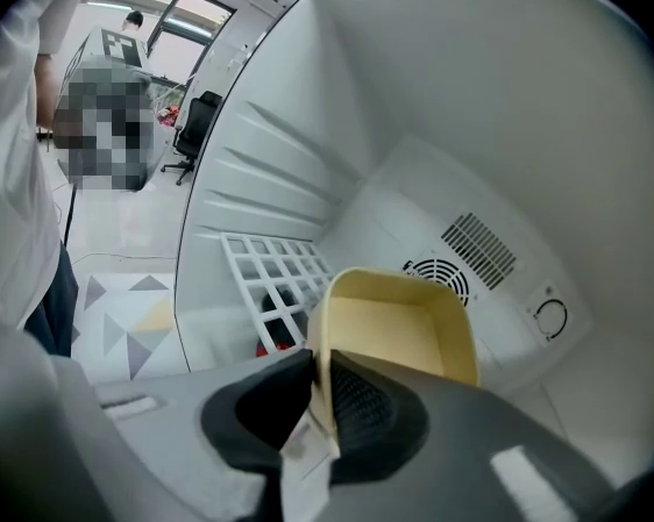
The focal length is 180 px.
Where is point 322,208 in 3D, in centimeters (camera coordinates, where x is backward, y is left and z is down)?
(-25.1, 0.6, -7.6)

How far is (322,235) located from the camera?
0.295 m

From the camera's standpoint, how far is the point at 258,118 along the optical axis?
0.369ft

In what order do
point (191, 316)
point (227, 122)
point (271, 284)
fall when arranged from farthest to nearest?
1. point (191, 316)
2. point (271, 284)
3. point (227, 122)

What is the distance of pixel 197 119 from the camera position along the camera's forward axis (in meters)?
1.643

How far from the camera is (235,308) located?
29.3cm

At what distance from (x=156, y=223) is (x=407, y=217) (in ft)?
6.380

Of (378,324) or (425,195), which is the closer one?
(378,324)

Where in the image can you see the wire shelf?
(277,270)

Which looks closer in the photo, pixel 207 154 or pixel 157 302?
pixel 207 154

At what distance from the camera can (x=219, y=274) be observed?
0.218m

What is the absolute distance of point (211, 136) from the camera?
10.6 centimetres

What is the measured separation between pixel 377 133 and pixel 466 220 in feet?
0.500

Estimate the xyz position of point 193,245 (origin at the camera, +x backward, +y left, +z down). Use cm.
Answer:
(-16.3, 14.5, -1.7)

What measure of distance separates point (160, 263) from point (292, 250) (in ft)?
4.763

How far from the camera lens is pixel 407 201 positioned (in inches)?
8.73

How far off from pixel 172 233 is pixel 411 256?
184.1cm

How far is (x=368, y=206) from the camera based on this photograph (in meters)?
0.256
